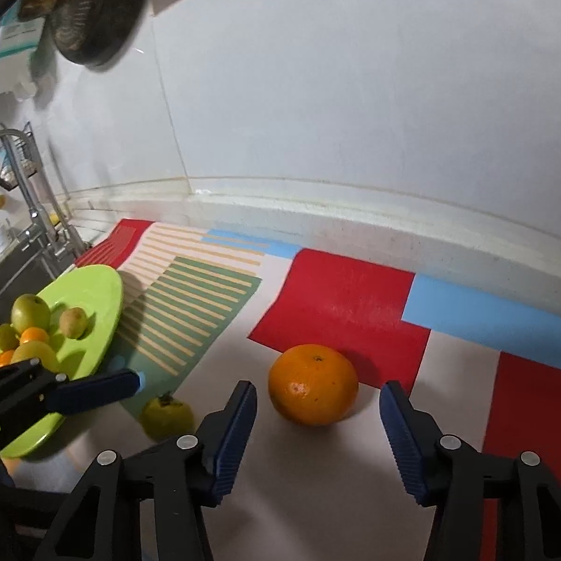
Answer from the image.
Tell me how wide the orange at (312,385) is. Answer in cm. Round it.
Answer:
Roughly 4 centimetres.
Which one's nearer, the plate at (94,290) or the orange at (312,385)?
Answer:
I'd say the orange.
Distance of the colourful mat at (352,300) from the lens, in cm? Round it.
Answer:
Its depth is about 18 centimetres.
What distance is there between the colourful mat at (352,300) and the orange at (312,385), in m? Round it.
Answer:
About 0.08 metres, straight-line.
